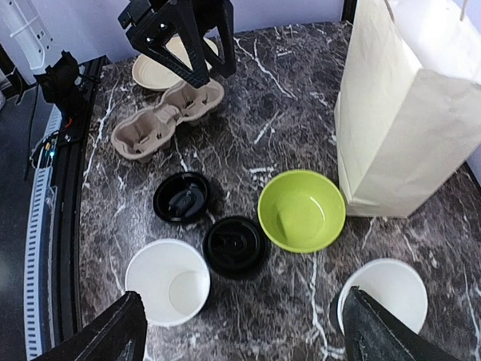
Sideways bump of the black lid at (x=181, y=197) with the gripper: leading edge is right or left, camera view?
(A) right
(B) left
Answer: (B) left
If the black lid were pushed farther away from the gripper in the camera view, which side of the gripper would it end up on, right or left?
(A) left
(B) right
Answer: (A) left
